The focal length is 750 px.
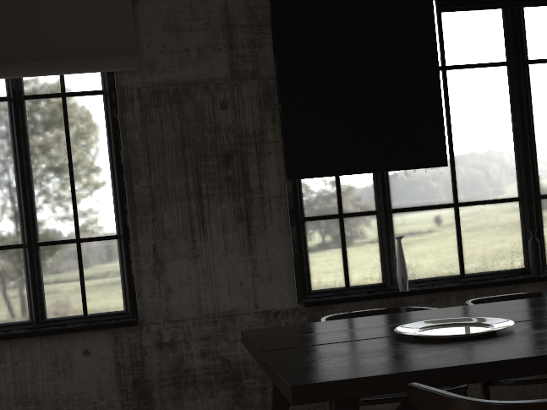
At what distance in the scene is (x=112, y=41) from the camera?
5242 millimetres

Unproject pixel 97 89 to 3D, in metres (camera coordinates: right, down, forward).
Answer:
(-1.25, -0.82, 5.36)

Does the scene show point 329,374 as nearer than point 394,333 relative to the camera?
Yes

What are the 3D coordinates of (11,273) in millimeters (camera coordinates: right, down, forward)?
(-1843, 481, 5205)

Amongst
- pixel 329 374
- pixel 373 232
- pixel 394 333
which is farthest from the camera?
pixel 373 232

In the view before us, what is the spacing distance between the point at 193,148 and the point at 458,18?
2.26 metres

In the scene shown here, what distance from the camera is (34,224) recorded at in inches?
206

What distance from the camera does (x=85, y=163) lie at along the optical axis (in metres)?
5.32

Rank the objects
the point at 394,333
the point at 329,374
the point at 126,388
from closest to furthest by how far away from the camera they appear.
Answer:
the point at 329,374 → the point at 394,333 → the point at 126,388

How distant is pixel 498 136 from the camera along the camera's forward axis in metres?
5.79

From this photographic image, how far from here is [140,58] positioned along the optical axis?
17.4 feet

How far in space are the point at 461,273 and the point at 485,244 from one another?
294mm

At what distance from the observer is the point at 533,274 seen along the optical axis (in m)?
5.65

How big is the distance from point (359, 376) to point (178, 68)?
10.9 feet

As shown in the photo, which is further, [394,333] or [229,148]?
[229,148]

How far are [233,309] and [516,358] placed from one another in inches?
115

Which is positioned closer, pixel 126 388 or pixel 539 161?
pixel 126 388

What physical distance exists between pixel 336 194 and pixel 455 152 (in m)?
0.97

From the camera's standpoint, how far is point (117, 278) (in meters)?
5.31

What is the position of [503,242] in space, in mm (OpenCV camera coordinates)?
(1753, 286, 5755)

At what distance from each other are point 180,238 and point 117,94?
1105mm

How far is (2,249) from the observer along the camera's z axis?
520 cm

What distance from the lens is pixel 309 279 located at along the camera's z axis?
18.1ft
